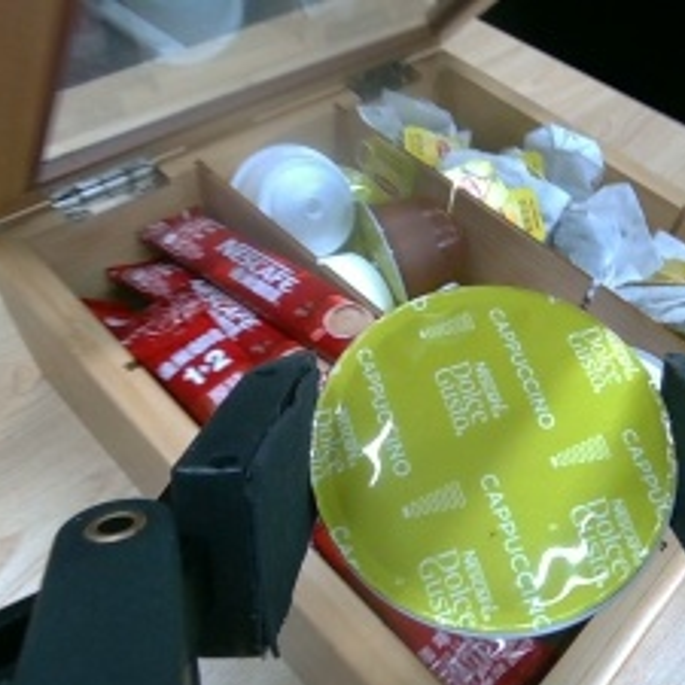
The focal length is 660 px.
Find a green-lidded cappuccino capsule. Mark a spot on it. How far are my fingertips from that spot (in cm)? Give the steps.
Where the fingertips would meet: at (479, 409), depth ≈ 11.4 cm
Green-lidded cappuccino capsule: at (491, 449), depth ≈ 8.5 cm
Forward = object depth - fingertip depth = 8.5 - 11.4 = -2.9 cm
Right of the fingertips ≈ -0.1 cm
Down from the fingertips ≈ 0.3 cm
Total distance = √(forward² + right² + down²) = √((-2.9)² + (-0.1)² + 0.3²) = 2.9 cm
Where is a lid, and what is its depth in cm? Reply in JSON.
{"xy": [108, 65], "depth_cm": 18.2}
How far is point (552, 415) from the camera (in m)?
0.086
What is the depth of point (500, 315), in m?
0.090
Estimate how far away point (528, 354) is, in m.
0.089
